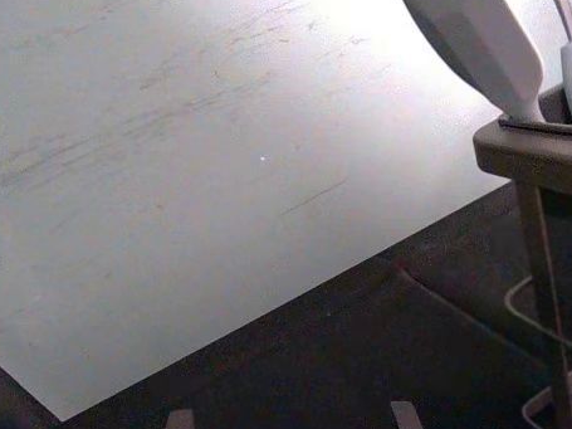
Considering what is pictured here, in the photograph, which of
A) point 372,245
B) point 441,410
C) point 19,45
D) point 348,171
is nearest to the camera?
point 441,410

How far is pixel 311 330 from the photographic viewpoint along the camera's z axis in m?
0.384

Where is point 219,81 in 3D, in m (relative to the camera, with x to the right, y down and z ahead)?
(-0.089, -0.176, 0.659)

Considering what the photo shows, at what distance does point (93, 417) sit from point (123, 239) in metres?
0.319

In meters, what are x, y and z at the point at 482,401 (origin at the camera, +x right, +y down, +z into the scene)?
(0.111, 0.106, 0.280)

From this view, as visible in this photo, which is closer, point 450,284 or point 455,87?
point 450,284

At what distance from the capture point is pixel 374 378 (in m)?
0.320

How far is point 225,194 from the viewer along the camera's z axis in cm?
70.7

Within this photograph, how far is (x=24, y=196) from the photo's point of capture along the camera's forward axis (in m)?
0.614

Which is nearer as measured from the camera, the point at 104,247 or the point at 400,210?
the point at 104,247

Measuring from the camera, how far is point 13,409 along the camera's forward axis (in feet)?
1.910

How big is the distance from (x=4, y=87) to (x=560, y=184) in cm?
60.6

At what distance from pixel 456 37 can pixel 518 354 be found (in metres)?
0.221

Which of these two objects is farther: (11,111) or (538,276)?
(11,111)

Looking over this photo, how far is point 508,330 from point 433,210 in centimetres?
54.0

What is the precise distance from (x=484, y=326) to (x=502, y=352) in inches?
1.02

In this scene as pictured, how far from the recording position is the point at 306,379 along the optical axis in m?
0.339

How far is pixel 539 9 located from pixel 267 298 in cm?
63.2

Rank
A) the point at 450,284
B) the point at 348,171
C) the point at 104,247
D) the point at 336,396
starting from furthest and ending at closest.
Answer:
the point at 348,171 → the point at 104,247 → the point at 450,284 → the point at 336,396

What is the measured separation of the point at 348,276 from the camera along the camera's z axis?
0.438m

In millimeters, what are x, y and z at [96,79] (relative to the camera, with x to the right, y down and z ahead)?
(-234, -166, 606)

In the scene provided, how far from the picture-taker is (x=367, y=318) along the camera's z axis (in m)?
0.377

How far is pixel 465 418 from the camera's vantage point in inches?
10.78
